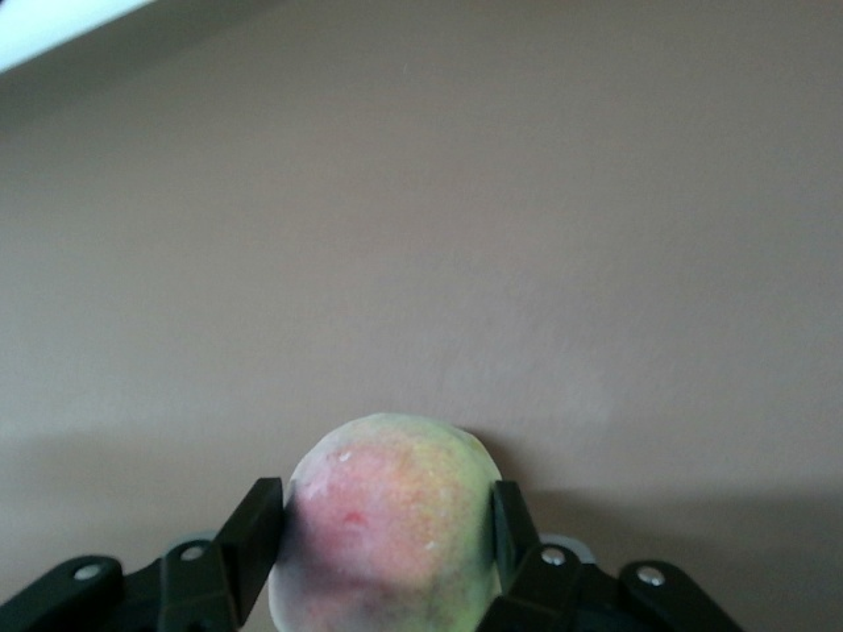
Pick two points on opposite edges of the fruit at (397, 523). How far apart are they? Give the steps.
Real size ~ 5.7 cm
Opposite edges: (287, 523), (490, 523)
Size in the image = 490 - 287 = 203 px
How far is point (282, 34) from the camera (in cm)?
28.9
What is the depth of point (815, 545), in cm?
15.5
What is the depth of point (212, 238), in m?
0.27
